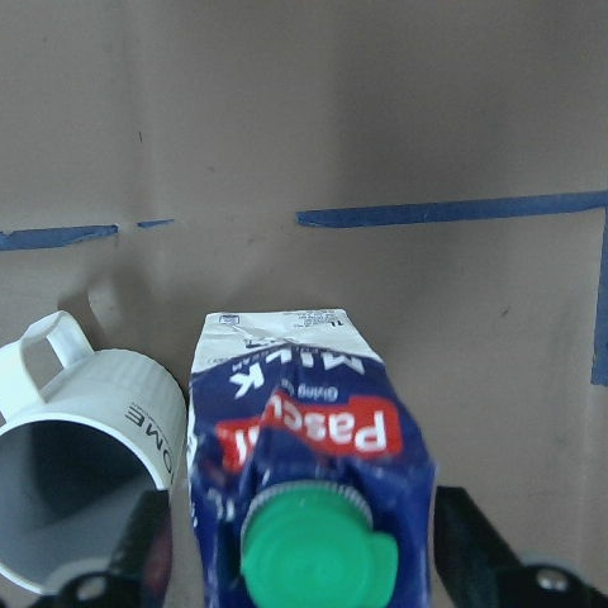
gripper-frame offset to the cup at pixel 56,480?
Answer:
left by 115 mm, down by 45 mm, forward by 131 mm
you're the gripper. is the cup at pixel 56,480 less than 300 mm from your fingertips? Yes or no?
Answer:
yes
